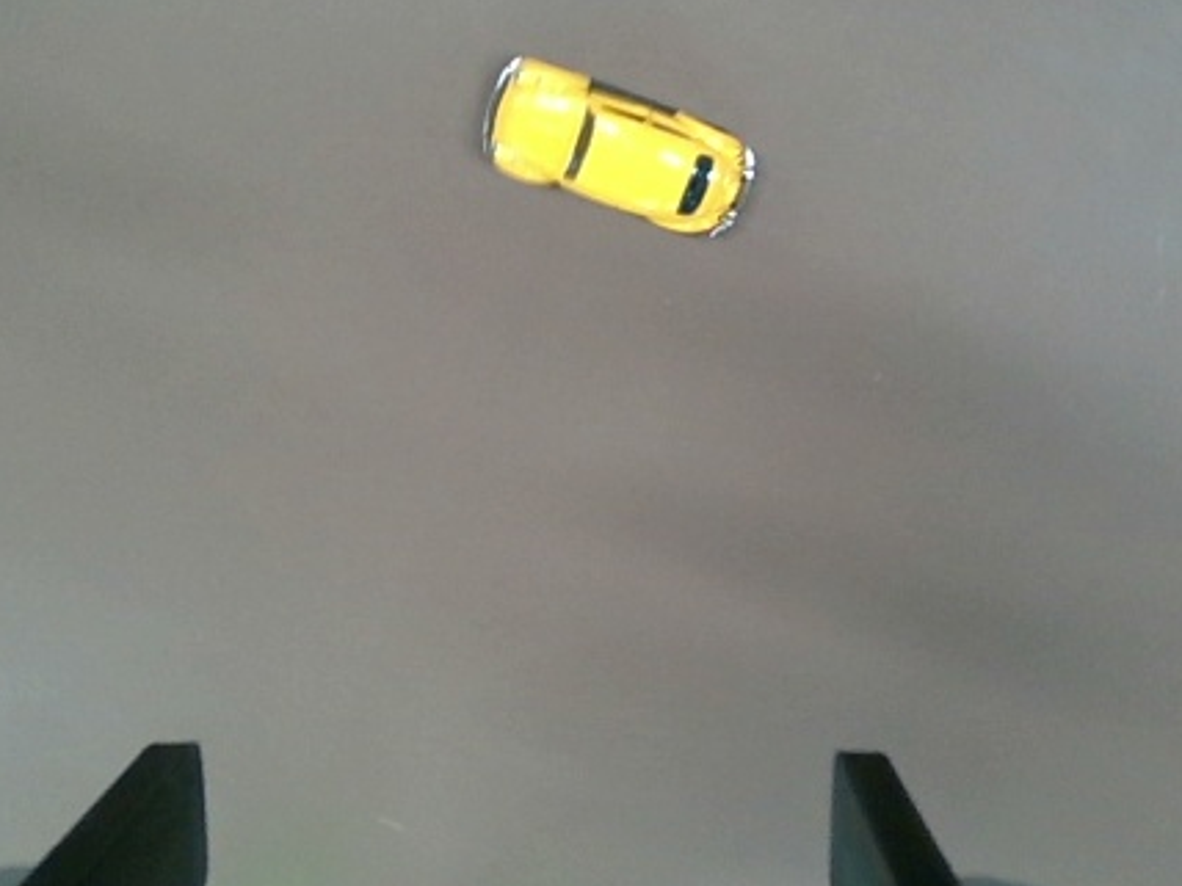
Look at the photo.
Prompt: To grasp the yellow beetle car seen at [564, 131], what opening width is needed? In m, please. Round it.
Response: 0.04m.

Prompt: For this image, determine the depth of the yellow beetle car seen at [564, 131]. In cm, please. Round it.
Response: 42cm.

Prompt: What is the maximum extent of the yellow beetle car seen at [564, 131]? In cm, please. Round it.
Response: 11cm.

